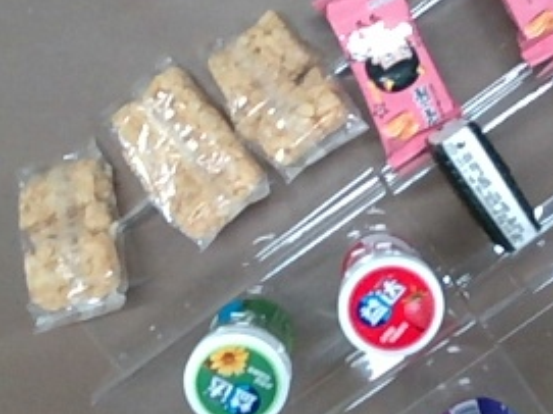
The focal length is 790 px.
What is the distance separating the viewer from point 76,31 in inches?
22.44

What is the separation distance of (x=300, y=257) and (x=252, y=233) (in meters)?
0.04

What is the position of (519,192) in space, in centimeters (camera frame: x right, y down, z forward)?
(13.2, -0.8, 41.6)

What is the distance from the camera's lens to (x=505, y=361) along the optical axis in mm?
528

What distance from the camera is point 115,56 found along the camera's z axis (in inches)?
22.41

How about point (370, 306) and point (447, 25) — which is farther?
point (447, 25)

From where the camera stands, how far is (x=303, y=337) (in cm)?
58.0

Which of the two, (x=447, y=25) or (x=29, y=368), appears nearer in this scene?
(x=447, y=25)

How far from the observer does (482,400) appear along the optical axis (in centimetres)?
41.9

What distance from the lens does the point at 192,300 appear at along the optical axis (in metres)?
0.58

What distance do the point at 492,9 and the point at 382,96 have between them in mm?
120

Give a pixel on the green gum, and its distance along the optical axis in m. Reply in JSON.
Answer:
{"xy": [235, 372], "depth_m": 0.413}

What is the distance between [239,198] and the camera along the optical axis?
51.8 centimetres

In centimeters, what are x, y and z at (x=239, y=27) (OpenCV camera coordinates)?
(-2.4, -12.4, 55.8)

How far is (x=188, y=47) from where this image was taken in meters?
0.56

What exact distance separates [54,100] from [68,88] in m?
0.01

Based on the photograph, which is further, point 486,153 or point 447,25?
point 447,25

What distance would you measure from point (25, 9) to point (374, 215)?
28.2 cm
